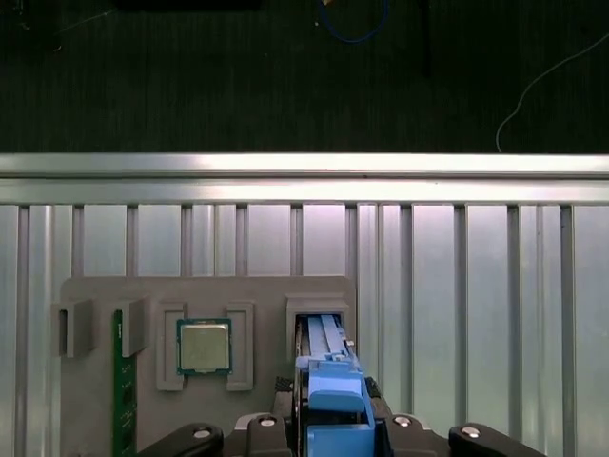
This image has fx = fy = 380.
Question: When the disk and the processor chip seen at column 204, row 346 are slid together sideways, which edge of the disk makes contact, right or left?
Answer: left

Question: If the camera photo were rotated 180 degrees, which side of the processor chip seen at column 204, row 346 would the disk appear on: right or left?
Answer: left

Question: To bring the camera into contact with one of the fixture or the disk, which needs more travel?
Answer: the fixture

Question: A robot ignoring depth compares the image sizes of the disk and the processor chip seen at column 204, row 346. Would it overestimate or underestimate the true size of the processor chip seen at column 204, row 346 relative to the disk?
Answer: underestimate

